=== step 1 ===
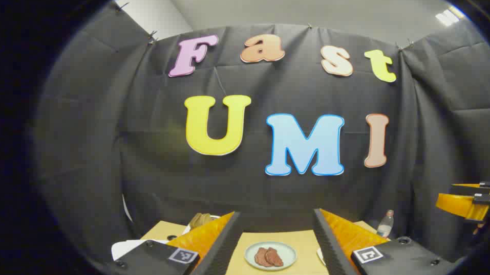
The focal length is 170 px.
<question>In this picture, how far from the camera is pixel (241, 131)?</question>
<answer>786 mm</answer>
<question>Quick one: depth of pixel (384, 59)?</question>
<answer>680 mm</answer>
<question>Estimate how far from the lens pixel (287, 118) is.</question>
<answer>752 mm</answer>
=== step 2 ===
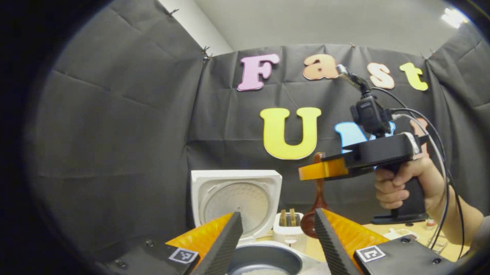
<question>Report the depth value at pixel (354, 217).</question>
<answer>659 mm</answer>
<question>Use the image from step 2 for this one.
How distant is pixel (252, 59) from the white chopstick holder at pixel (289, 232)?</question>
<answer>1237 mm</answer>
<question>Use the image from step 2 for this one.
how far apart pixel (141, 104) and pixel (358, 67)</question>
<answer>1363 mm</answer>
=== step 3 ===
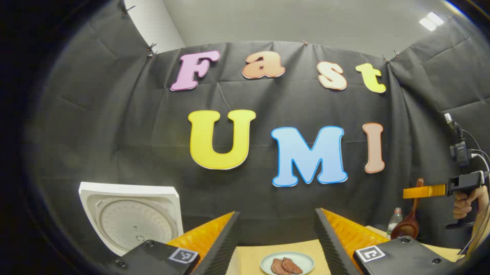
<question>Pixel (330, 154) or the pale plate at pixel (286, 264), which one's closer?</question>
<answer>The pale plate at pixel (286, 264)</answer>
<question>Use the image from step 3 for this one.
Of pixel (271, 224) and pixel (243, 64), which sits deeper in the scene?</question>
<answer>Pixel (243, 64)</answer>
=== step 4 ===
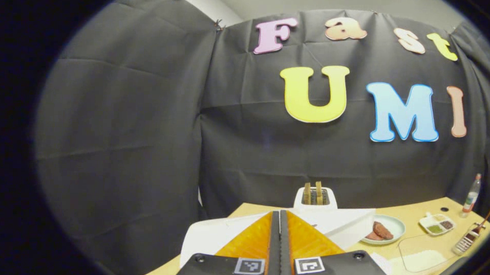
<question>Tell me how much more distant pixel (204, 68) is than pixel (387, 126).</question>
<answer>429 mm</answer>
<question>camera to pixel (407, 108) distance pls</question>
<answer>467 mm</answer>
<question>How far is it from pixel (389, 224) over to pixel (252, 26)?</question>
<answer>1537 mm</answer>
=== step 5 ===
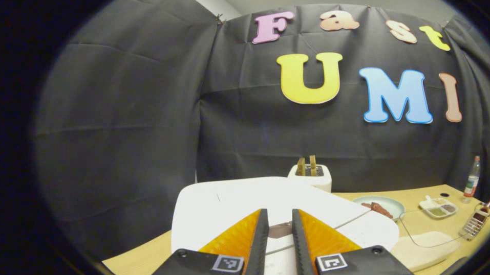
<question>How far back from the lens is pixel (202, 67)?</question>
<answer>946 mm</answer>
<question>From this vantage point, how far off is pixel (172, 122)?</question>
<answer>810 mm</answer>
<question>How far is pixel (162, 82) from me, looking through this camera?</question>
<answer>740 mm</answer>
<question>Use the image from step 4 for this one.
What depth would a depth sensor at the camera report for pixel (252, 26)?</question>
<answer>937 mm</answer>
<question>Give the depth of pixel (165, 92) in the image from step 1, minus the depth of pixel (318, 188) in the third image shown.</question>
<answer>158 mm</answer>
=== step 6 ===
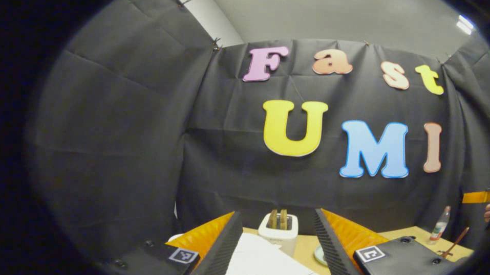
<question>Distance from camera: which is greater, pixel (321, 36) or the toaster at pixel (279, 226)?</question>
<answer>Pixel (321, 36)</answer>
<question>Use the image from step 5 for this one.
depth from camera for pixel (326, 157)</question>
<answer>684 mm</answer>
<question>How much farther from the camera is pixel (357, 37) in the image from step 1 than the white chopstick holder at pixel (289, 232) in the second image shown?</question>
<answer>250 mm</answer>
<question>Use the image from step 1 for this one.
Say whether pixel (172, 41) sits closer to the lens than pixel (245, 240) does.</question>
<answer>No</answer>
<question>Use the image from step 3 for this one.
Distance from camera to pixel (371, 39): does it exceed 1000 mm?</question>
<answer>Yes</answer>
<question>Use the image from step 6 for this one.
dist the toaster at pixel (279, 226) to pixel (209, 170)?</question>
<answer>540 mm</answer>
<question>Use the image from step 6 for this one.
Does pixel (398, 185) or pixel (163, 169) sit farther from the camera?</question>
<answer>Pixel (163, 169)</answer>
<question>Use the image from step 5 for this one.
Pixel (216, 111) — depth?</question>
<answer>943 mm</answer>
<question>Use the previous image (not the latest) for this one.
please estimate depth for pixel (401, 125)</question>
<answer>498 mm</answer>
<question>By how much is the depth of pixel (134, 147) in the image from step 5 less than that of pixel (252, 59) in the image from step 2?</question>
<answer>476 mm</answer>
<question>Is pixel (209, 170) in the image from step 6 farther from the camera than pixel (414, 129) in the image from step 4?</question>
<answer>Yes</answer>
